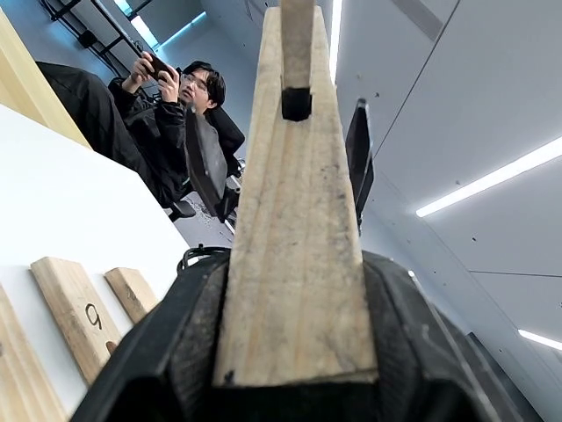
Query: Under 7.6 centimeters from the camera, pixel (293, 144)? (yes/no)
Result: no
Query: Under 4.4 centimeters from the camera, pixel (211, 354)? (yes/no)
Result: no
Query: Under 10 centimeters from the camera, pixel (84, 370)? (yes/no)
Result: no
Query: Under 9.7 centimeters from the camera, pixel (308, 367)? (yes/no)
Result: yes
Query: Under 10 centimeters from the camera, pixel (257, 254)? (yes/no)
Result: yes
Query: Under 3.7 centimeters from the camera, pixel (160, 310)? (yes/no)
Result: no
